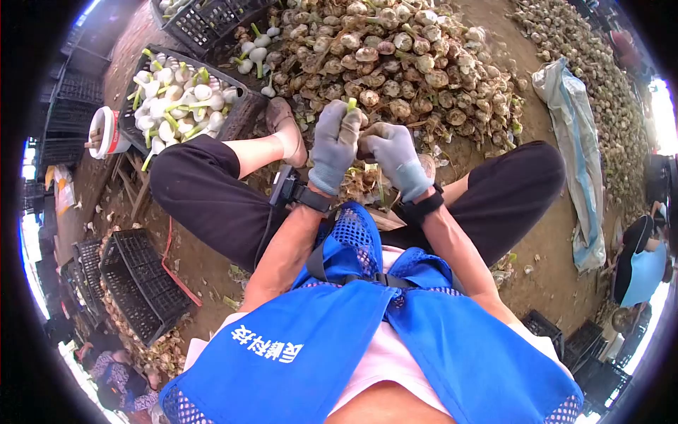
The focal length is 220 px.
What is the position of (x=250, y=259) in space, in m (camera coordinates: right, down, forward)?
(-0.174, 0.086, 0.333)

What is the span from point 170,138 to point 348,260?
555 mm

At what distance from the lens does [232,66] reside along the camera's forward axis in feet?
1.810

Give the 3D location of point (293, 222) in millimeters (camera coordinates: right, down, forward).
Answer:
(-87, 20, 311)

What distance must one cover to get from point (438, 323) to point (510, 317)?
0.124 meters

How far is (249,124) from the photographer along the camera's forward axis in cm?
62.1

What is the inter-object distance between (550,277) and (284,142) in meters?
1.169

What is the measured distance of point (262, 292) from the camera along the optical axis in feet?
0.908

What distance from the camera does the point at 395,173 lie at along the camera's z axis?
11.41 inches

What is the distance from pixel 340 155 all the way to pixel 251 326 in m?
0.232

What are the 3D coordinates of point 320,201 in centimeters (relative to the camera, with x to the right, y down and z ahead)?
(-4.6, -1.0, 30.4)

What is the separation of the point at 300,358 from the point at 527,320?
0.998 m

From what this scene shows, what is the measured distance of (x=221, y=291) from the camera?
2.233 ft

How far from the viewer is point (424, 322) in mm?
155

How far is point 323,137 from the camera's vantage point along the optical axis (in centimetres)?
28.5

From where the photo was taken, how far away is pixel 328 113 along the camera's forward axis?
0.288 meters

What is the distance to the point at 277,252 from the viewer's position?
29.8cm
